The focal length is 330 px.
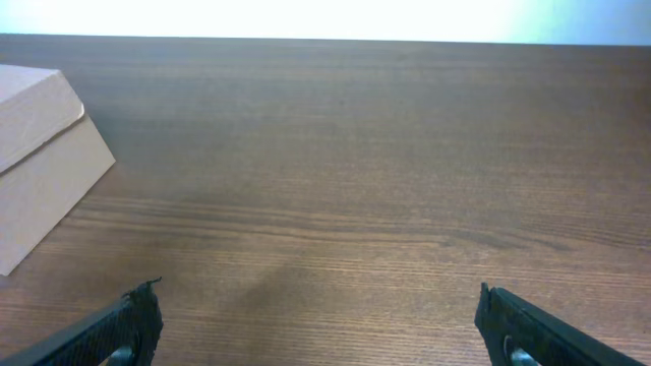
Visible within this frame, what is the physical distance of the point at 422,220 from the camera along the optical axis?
288 millimetres

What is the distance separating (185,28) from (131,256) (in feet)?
1.51

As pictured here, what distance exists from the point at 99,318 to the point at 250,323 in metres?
0.17

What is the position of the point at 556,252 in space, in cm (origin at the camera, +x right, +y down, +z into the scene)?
(19.0, 5.7, 26.5)

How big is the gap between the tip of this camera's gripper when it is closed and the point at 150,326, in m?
0.05

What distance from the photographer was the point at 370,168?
335 mm

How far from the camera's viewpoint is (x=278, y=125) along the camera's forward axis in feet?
1.27

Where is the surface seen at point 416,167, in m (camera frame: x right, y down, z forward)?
(0.096, -0.015, 0.337)

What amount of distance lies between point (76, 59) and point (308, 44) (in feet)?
1.20

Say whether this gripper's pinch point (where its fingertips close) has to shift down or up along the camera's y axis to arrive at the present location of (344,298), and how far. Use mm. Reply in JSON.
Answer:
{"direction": "down", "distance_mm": 49}

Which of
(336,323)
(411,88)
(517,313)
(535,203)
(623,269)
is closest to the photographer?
(517,313)

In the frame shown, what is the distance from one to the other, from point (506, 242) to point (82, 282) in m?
0.33

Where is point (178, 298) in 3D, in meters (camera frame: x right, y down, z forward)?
(-0.103, 0.084, 0.236)

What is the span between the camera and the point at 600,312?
23.0 cm

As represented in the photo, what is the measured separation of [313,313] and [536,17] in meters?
0.60

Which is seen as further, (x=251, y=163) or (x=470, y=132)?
(x=470, y=132)

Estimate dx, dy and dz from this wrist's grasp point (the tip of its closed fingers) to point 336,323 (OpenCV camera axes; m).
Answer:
(0.009, 0.062, 0.129)

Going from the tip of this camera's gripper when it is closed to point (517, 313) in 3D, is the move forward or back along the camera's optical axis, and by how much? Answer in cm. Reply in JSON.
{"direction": "back", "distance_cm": 1.8}

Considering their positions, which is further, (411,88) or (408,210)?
(411,88)

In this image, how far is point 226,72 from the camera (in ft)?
1.58

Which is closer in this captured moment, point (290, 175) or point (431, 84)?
point (290, 175)

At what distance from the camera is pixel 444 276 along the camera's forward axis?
24.9cm

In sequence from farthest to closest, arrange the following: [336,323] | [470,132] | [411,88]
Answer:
1. [411,88]
2. [470,132]
3. [336,323]

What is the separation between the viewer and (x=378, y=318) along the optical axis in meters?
0.23

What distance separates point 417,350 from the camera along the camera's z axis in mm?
212

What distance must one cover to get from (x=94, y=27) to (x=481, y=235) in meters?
0.69

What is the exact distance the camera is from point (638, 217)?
0.955ft
